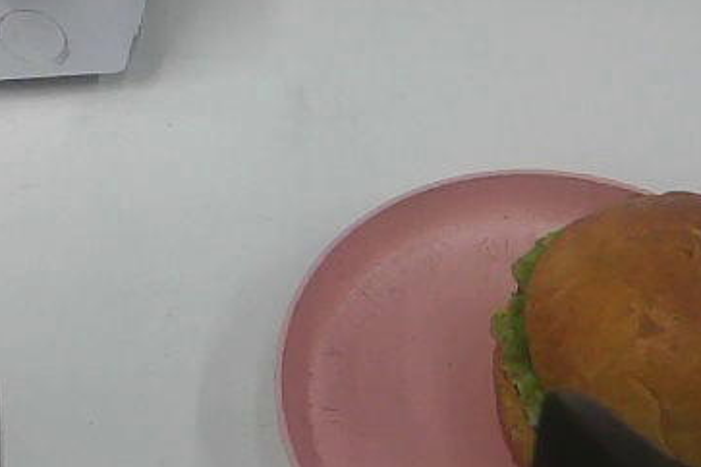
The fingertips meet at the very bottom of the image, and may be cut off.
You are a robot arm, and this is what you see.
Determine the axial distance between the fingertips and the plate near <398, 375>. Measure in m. About 0.242 m
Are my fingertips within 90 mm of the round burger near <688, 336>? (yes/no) No
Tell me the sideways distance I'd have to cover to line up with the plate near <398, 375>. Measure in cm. Right 5.6 cm
